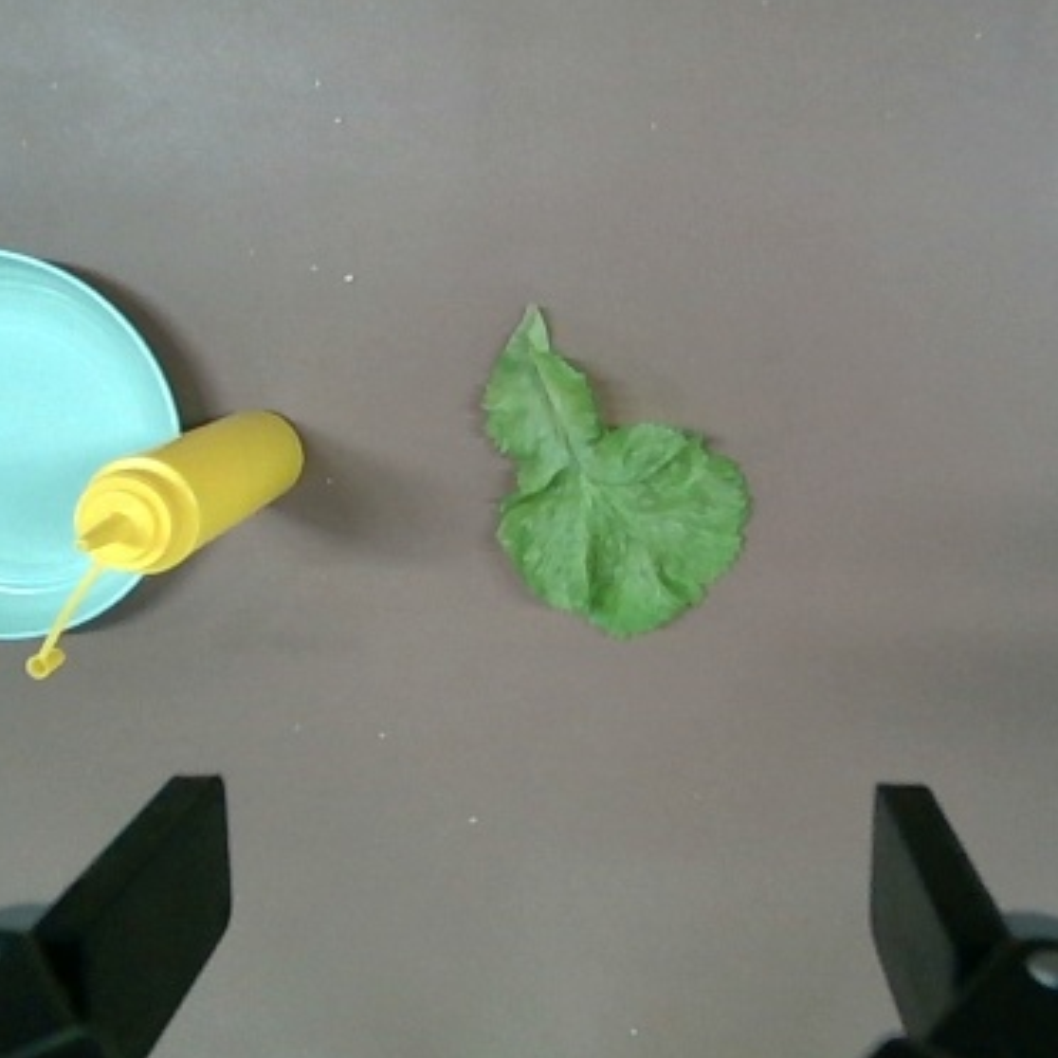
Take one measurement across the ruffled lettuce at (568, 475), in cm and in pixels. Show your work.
Physical size: about 14.4 cm
Edges: (485, 410), (709, 586)
Size in the image = sqrt((709 - 485)^2 + (586 - 410)^2) = 285 px
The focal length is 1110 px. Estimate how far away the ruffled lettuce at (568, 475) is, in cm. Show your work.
Distance from the camera = focal length * physical size / size in the image = 1110 * 14.4 / 285 = 56.1 cm
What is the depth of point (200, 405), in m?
0.563
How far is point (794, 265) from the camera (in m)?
0.541
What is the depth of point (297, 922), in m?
0.605
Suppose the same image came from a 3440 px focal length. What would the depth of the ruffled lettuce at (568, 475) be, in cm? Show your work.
Distance from the camera = focal length * physical size / size in the image = 3440 * 14.4 / 285 = 173.8 cm
